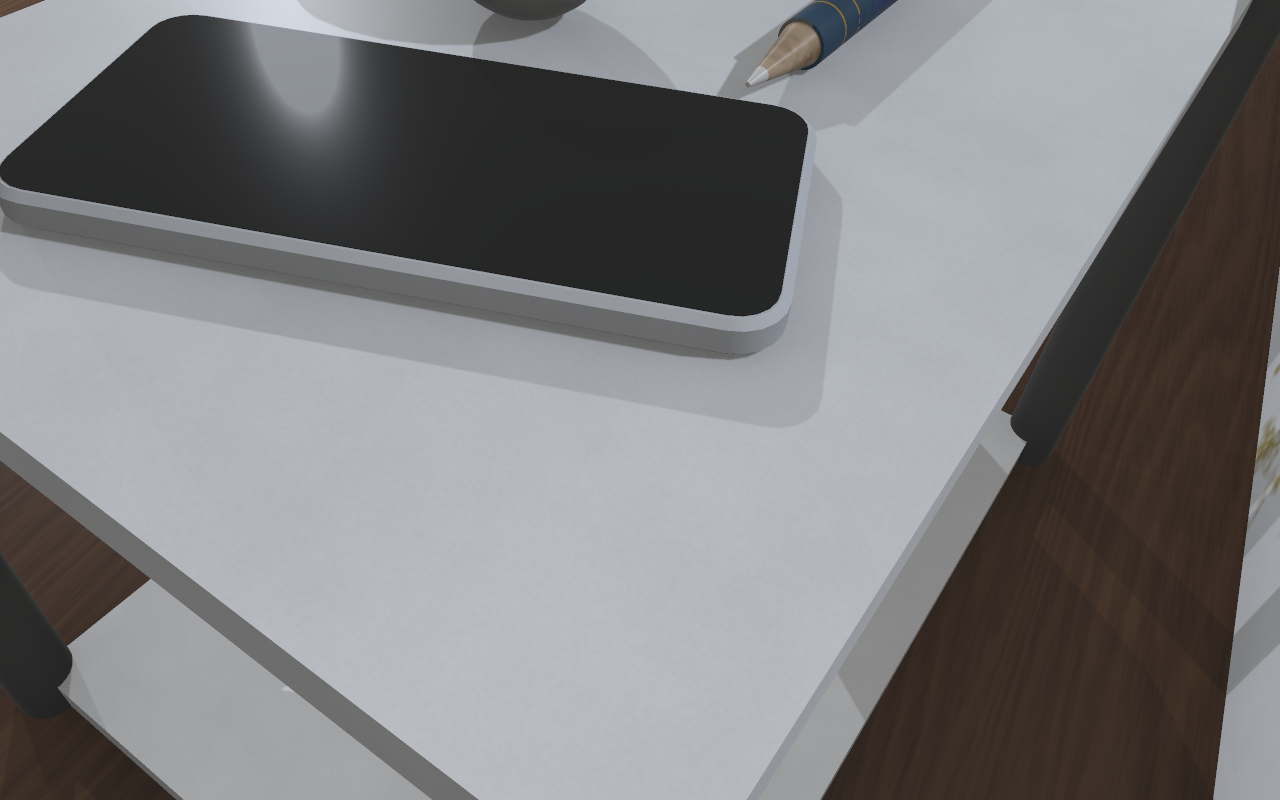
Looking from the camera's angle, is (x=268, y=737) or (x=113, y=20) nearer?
(x=113, y=20)

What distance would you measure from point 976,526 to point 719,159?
0.814 ft

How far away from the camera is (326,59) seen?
0.211 metres

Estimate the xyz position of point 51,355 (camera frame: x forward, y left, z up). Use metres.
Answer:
(0.161, 0.093, 0.007)

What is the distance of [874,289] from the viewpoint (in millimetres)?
183

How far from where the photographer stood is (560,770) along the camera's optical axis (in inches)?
4.74

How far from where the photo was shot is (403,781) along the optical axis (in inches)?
12.37

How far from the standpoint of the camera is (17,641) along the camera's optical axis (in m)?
0.306

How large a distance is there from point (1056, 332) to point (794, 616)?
0.966ft

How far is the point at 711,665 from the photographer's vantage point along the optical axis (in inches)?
5.15

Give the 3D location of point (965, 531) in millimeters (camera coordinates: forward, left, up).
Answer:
(391, -124, -50)

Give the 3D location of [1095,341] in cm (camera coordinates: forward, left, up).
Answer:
(38.0, -16.9, 2.2)

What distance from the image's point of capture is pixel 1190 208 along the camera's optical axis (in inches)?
22.37

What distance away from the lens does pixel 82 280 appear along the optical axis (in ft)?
0.569

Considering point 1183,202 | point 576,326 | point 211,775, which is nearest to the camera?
point 576,326

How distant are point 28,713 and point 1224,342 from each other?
523 mm

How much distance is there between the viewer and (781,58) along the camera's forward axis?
0.222 meters

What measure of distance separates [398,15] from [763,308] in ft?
0.434

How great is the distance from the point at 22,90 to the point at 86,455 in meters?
0.107

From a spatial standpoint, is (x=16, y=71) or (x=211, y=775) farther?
(x=211, y=775)

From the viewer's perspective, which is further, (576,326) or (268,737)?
(268,737)

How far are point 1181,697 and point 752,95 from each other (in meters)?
0.277

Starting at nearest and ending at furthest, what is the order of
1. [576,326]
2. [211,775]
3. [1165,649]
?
[576,326] < [211,775] < [1165,649]
